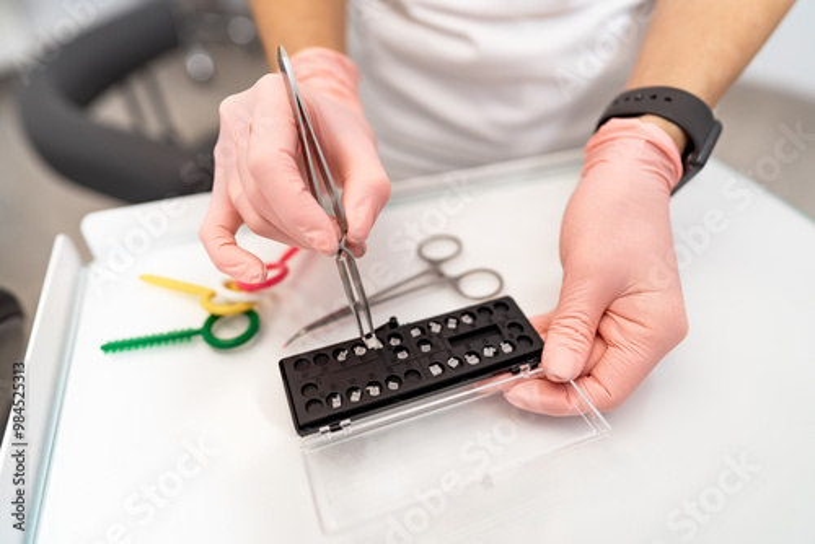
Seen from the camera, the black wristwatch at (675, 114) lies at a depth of 41.7 cm.
